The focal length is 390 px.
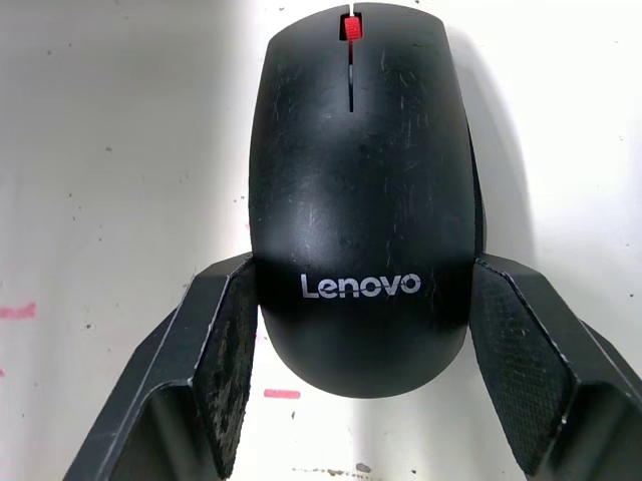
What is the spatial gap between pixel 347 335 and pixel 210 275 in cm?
3.2

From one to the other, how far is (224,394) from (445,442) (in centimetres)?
7.4

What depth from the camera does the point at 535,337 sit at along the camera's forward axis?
6.3 cm

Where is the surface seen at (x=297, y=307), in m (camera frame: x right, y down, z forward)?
(-0.005, 0.015, 0.088)

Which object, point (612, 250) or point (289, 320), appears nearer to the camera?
point (289, 320)

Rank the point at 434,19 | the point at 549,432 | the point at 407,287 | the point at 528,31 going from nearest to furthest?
the point at 549,432 < the point at 407,287 < the point at 434,19 < the point at 528,31

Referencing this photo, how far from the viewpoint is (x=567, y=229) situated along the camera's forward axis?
116 millimetres

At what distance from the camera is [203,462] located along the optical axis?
6.1 centimetres

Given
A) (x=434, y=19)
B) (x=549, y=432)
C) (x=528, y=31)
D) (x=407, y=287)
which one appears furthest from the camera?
(x=528, y=31)

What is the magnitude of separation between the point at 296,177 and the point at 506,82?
84 millimetres

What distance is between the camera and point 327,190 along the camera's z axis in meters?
0.087

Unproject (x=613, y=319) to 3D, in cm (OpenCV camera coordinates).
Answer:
(8.2, 2.3, 11.0)

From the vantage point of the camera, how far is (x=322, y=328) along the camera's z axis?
87 millimetres

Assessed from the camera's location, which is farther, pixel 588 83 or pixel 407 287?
pixel 588 83

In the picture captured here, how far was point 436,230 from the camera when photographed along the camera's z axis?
0.086 metres

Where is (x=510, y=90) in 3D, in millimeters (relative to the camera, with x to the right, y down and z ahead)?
(61, -48, 127)

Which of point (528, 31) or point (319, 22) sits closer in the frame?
point (319, 22)

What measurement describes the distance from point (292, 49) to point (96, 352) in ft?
0.374

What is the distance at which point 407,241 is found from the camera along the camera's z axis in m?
0.084

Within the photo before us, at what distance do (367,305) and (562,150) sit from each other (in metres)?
0.085

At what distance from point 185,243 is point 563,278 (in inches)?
4.66

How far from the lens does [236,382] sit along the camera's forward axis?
0.073m

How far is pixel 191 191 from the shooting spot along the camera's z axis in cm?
13.6
